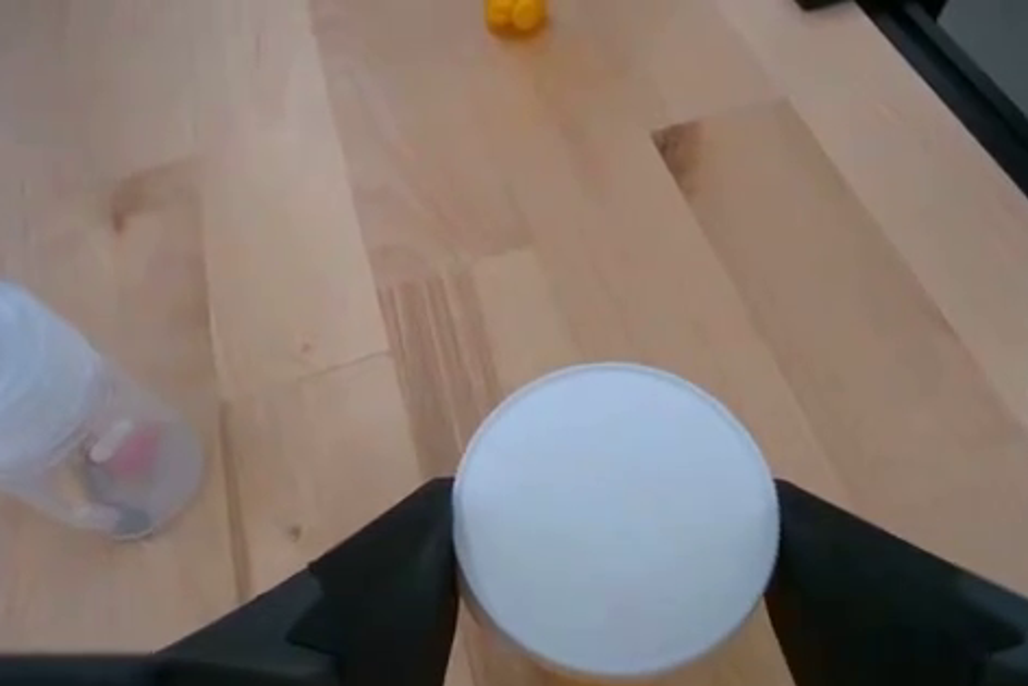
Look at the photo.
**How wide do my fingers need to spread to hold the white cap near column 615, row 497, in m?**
0.042 m

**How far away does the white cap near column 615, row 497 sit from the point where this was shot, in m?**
0.093 m

